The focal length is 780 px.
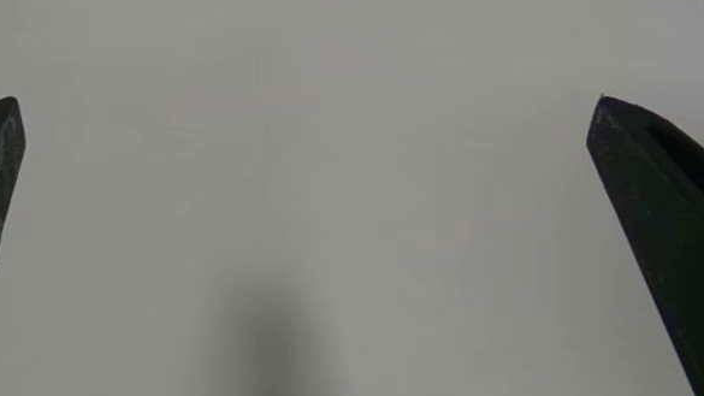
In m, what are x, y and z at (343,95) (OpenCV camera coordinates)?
(-0.004, -0.037, 0.279)

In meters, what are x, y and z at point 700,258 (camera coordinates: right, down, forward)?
(0.041, 0.007, 0.101)

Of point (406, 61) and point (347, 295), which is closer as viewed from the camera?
point (347, 295)

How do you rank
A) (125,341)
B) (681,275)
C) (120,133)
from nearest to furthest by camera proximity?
(681,275)
(125,341)
(120,133)

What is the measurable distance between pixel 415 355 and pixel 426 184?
0.205ft

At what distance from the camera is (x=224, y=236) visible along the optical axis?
23.1cm

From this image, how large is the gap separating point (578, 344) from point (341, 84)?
11.8 centimetres

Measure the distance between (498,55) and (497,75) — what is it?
12 mm

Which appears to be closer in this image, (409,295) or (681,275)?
(681,275)

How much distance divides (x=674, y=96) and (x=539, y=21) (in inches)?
2.31

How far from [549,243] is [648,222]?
138 millimetres

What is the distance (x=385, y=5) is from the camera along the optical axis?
1.042 ft

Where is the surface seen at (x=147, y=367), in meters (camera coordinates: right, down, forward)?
(-0.054, 0.044, 0.201)

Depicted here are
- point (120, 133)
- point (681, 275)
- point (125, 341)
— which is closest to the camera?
point (681, 275)

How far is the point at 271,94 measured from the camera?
0.899 ft

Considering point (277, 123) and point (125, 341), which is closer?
point (125, 341)

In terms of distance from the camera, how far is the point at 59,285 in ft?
0.70

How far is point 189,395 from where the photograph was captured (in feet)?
0.65

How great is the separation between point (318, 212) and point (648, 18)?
18.0 centimetres

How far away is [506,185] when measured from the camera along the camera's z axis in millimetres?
262

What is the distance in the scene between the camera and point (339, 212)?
244 millimetres

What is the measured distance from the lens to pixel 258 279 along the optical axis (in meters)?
0.22

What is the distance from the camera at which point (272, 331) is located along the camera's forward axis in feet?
0.70
